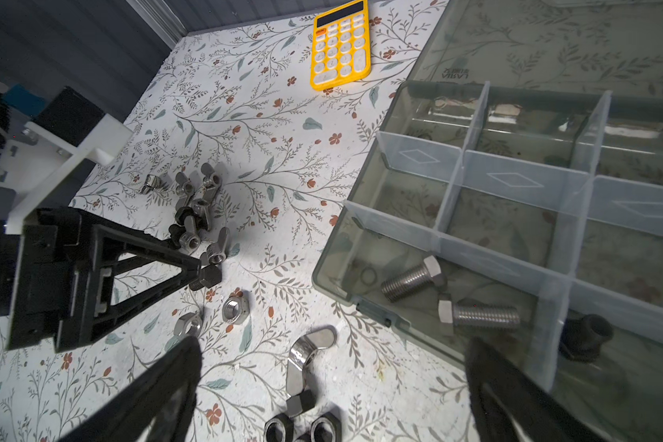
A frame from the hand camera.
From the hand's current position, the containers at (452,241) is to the right.
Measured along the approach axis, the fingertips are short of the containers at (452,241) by 8 centimetres.
